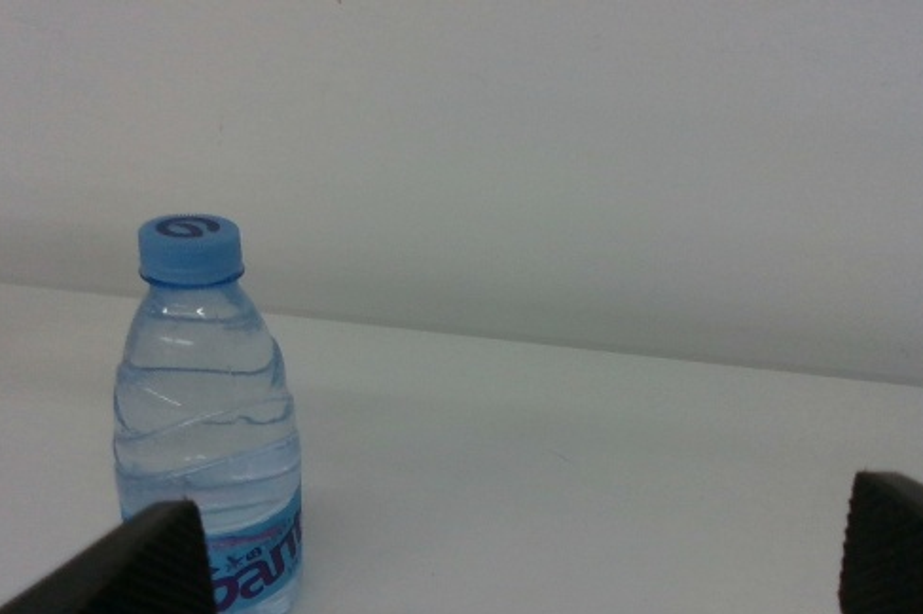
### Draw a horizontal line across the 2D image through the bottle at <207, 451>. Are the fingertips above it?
no

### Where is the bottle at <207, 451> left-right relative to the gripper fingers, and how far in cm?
left 10.4cm

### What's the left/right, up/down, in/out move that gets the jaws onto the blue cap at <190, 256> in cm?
left 10.2cm, up 0.5cm, forward 16.0cm

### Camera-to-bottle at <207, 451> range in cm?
about 29.2cm

